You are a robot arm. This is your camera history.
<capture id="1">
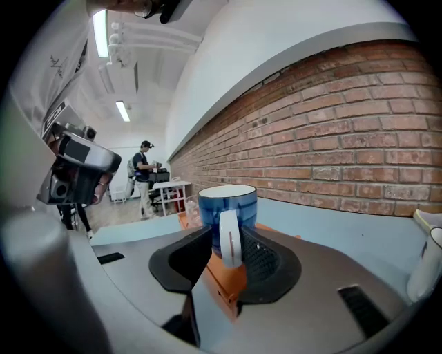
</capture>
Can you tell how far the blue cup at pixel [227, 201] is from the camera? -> 10.7 cm.
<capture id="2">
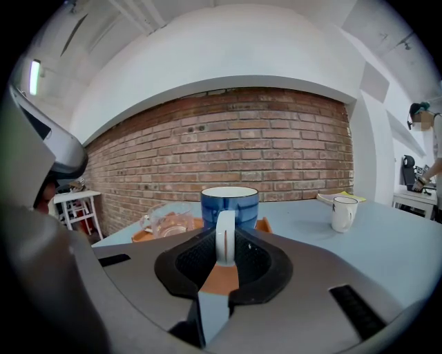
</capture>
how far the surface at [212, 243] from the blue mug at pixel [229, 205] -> 4.4 cm.
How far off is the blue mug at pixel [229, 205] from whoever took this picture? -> 11.3 cm.
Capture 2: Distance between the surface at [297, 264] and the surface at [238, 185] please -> 52.1 cm.
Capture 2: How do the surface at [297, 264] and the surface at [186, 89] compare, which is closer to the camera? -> The surface at [297, 264].
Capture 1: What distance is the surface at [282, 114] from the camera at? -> 42.6 cm.
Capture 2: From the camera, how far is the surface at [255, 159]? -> 54.5 cm.
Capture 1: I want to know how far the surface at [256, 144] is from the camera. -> 57.6 cm.
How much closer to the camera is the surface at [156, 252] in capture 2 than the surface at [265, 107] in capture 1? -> 43.5 cm.
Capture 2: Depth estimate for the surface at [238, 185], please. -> 56.3 cm.
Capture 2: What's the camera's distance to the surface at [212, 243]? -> 9.0 cm.
